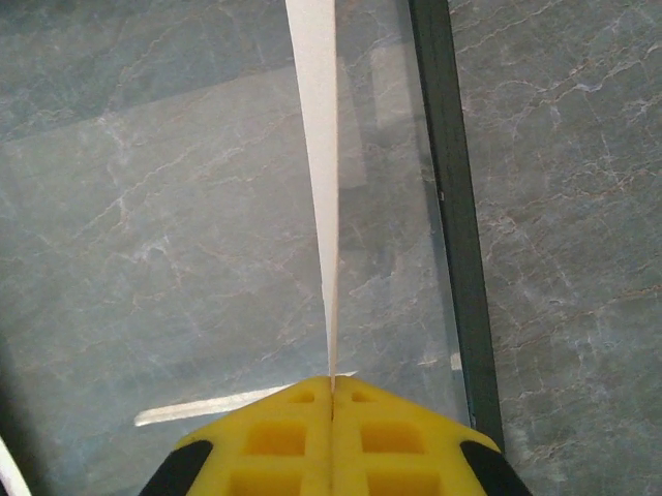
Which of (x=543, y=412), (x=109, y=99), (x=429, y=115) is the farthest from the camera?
(x=543, y=412)

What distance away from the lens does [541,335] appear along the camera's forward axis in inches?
8.97

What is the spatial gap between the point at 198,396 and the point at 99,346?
2.67 inches

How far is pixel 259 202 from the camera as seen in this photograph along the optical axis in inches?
8.71

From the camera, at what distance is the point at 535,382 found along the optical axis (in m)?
0.23

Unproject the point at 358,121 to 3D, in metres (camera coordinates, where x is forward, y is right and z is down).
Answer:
(0.209, 0.012, -0.064)

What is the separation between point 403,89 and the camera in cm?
20.4

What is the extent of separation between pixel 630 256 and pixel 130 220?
276 mm

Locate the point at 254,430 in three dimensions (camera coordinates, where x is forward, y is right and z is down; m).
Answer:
(0.070, -0.014, 0.032)

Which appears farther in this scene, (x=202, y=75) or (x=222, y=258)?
(x=222, y=258)

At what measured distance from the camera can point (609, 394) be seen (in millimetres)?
233

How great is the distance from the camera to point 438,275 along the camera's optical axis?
0.735 feet

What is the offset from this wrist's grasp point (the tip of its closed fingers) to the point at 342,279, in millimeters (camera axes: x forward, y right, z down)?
(135, 4, -16)

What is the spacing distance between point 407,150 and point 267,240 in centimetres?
9.0

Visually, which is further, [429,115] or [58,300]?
[58,300]

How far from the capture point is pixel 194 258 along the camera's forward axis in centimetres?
23.1

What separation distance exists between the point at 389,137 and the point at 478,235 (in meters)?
0.07

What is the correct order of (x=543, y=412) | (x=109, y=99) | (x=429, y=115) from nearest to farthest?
(x=429, y=115)
(x=109, y=99)
(x=543, y=412)

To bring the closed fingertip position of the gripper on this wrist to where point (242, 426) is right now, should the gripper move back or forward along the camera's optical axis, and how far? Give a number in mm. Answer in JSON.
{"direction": "back", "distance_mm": 25}

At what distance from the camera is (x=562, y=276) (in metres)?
0.22

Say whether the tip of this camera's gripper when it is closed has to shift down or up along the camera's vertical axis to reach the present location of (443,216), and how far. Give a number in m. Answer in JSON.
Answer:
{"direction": "up", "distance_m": 0.049}

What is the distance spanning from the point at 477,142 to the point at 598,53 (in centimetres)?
6.9

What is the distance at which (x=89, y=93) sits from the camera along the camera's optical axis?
0.21 metres

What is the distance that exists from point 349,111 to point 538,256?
128 millimetres

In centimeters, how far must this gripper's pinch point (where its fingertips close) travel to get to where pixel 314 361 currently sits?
15.1

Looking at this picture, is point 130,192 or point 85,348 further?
point 85,348

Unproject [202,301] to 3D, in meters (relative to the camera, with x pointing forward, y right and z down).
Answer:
(0.237, -0.078, 0.033)
